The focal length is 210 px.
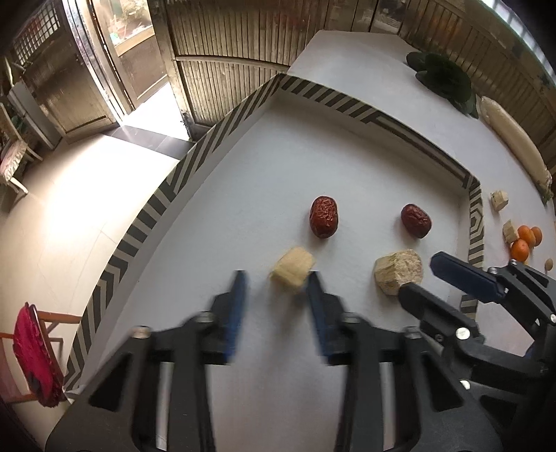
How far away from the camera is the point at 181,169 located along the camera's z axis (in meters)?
0.12

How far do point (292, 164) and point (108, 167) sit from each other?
1533 millimetres

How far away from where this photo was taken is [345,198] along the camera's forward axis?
153mm

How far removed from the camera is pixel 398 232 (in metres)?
0.14

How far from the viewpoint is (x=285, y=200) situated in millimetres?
150

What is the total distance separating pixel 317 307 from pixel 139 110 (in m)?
1.95

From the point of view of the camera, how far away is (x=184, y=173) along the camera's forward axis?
126 millimetres

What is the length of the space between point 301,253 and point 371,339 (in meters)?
0.06

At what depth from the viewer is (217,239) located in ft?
0.45

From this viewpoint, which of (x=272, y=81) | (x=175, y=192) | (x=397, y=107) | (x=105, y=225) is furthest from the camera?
(x=105, y=225)

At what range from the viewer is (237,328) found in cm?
7.9

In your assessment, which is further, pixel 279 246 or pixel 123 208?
pixel 123 208

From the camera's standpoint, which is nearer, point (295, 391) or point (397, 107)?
point (295, 391)

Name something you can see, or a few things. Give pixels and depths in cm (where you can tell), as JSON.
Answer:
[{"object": "round chunk", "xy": [399, 272], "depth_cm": 11.4}, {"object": "long white root", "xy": [514, 146]}, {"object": "smaller chunk", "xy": [293, 269], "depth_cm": 10.8}]

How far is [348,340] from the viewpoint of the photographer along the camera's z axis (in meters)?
0.07

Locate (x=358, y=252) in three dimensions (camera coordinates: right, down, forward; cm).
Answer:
(5.7, 1.8, 13.8)

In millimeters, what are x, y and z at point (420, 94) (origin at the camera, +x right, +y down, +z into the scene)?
(233, -213, 234)

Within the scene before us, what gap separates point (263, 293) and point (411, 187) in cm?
15.1
